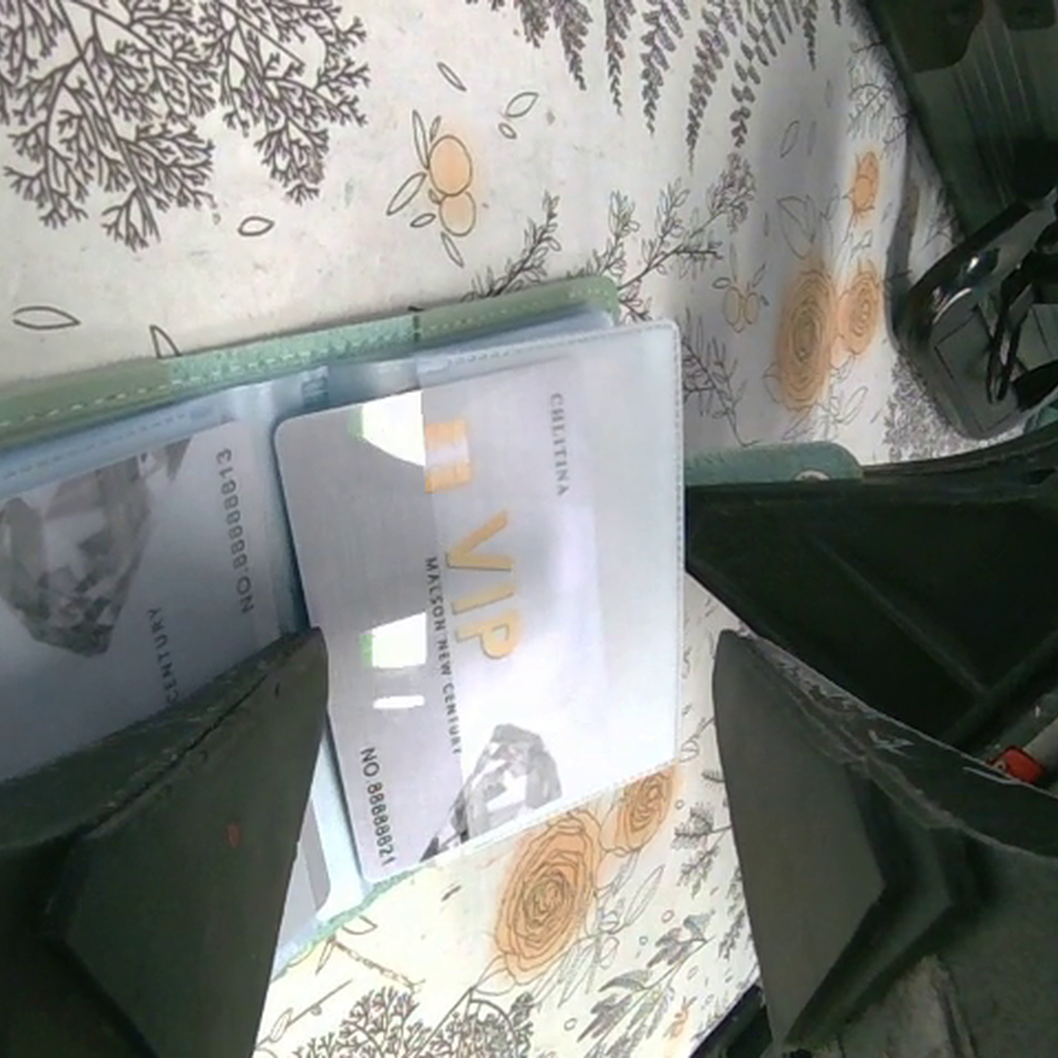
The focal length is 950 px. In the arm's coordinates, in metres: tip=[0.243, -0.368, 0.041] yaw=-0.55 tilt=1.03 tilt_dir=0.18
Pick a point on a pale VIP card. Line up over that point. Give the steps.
Pale VIP card: at (437, 474)
Going straight down, the gripper lands at: (432, 630)
Error right in the picture ≈ 0.001 m
Error up in the picture ≈ 0.027 m
Picture right, in the arm's axes = (cos(yaw), sin(yaw)) = (cos(-0.55), sin(-0.55)) = (0.853, -0.523)
Picture up, in the arm's axes = (-sin(yaw), cos(yaw)) = (0.523, 0.853)
Move = error right × picture right + error up × picture up = 0.001 × (0.853, -0.523) + 0.027 × (0.523, 0.853) = (0.015, 0.023) m
Goal = tip + move = (0.243, -0.368) + (0.015, 0.023) = (0.258, -0.345) m
Length of the move = √(0.015² + 0.023²) = 0.027 m
Lined up already (within 0.02 m)? 0.027 ≥ 0.02, so no
